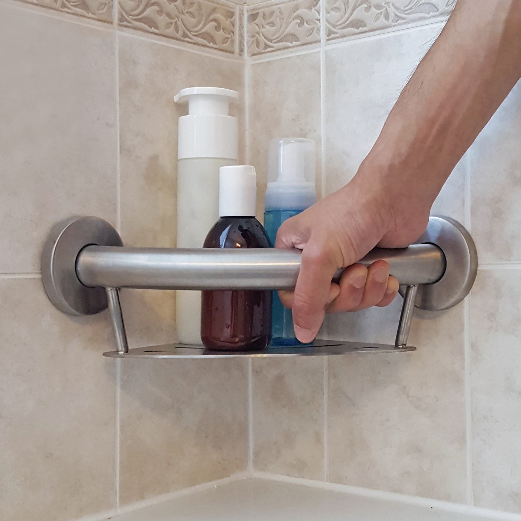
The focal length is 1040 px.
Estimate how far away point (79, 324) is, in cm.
83.8
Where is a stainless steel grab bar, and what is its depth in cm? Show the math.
Position in the image: (116, 266)
Edges: (41, 269), (476, 269)
Apparent size = 476 - 41 = 435 px
Physical size ≈ 34.1 cm
Depth = focal length × physical size / apparent size = 1040 × 34.1 / 435 = 81.5 cm
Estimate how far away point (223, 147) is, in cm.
88.0
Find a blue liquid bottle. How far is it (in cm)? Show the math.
Position in the image: (286, 206)
Edges: (278, 344), (292, 137)
Apparent size = √((292 - 278)² + (344 - 137)²) = 207 px
Physical size ≈ 17.6 cm
Depth = focal length × physical size / apparent size = 1040 × 17.6 / 207 = 88.4 cm
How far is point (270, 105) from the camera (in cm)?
96.6
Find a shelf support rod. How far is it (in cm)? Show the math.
Position in the image: (117, 320)
Edges: (111, 287), (124, 354)
Apparent size = √((124 - 111)² + (354 - 287)²) = 68 px
Physical size ≈ 5.3 cm
Depth = focal length × physical size / apparent size = 1040 × 5.3 / 68 = 81.1 cm
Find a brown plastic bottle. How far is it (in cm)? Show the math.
Position in the image: (236, 305)
Edges: (235, 350), (237, 218)
Apparent size = √((237 - 235)² + (350 - 218)²) = 132 px
Physical size ≈ 10.6 cm
Depth = focal length × physical size / apparent size = 1040 × 10.6 / 132 = 83.5 cm
